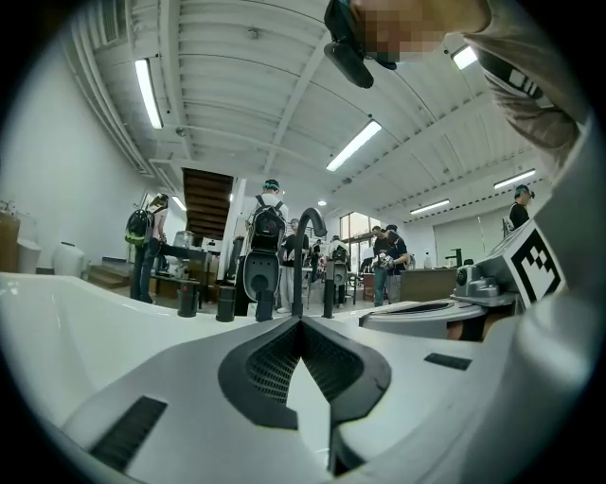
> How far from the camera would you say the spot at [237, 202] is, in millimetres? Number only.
2992
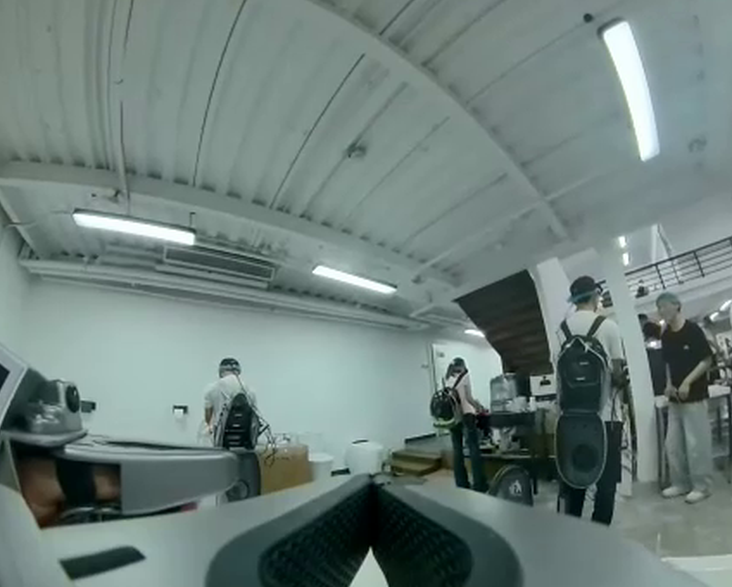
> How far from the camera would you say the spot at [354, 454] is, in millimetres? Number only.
3251
